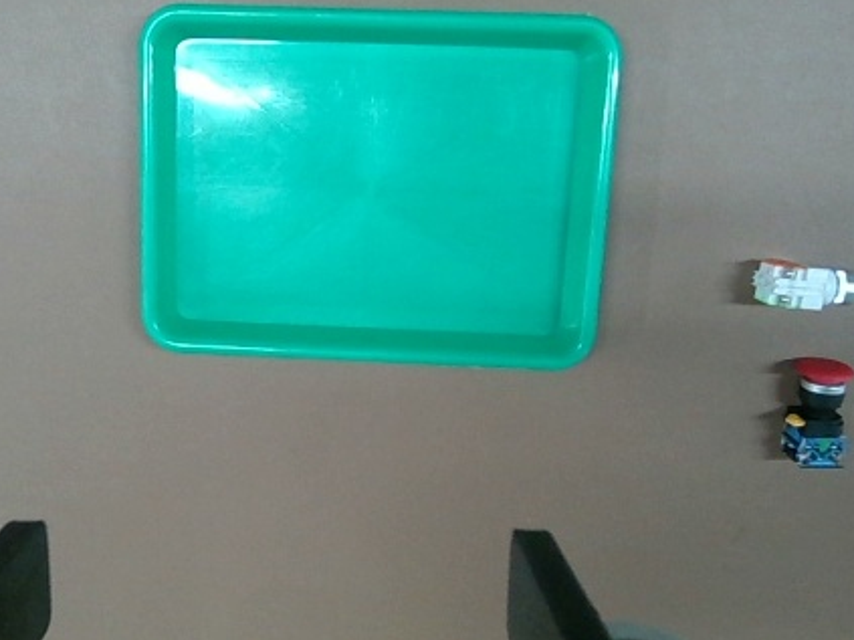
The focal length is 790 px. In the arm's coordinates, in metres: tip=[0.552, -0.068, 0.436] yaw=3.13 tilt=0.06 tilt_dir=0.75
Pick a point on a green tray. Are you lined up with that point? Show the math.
Green tray: at (378, 184)
Where the gripper would land: (343, 284)
Offset right in the image ≈ 0.027 m
Offset up in the image ≈ 0.076 m
Image right, in the arm's axes = (cos(yaw), sin(yaw)) = (cos(3.13), sin(3.13)) = (-1.000, 0.012)
Image up, in the arm's axes = (-sin(yaw), cos(yaw)) = (-0.012, -1.000)
Move = offset right * image right + offset up * image up = 0.027 * (-1.000, 0.012) + 0.076 * (-0.012, -1.000) = (-0.028, -0.076) m
Goal = tip + move = (0.552, -0.068) + (-0.028, -0.076) = (0.524, -0.144) m
Length of the move = sqrt((-0.028)^2 + (-0.076)^2) = 0.081 m
Lined up (within 0.02 m)? 0.081 >= 0.02, so no
